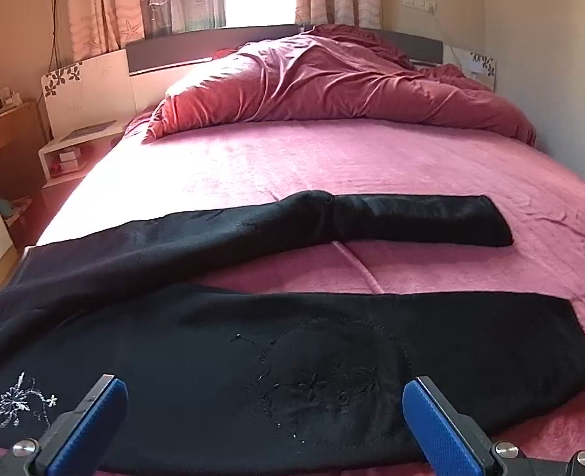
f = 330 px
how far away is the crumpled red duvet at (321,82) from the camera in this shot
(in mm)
Approx. 1082 millimeters
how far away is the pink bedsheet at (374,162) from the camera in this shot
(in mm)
Approx. 738 millimeters
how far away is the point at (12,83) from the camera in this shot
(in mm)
Approx. 1365 millimeters
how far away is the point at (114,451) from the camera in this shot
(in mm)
Approx. 207 millimeters
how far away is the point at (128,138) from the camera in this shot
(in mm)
Approx. 1127 millimeters
